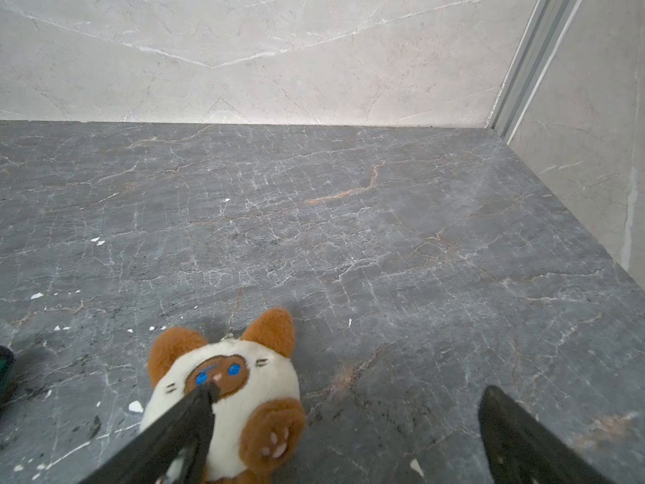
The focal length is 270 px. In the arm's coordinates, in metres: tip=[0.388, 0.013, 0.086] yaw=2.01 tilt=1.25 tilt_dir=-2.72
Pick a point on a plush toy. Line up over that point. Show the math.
Plush toy: pixel (258, 409)
Going straight down, the gripper lands at: (346, 447)
Gap right in the image ≈ -0.044 m
Gap up in the image ≈ 0.006 m
Image right, in the arm's axes = (cos(yaw), sin(yaw)) = (cos(2.01), sin(2.01)) = (-0.425, 0.905)
Image up, in the arm's axes = (-sin(yaw), cos(yaw)) = (-0.905, -0.425)
Move = gap right × image right + gap up × image up = -0.044 × (-0.425, 0.905) + 0.006 × (-0.905, -0.425) = (0.013, -0.042) m
Target = tip + move = (0.388, 0.013) + (0.013, -0.042) = (0.401, -0.029) m
Length of the move = √(0.013² + (-0.042)²) = 0.044 m
Already lined up (within 0.02 m)? 0.044 ≥ 0.02, so no
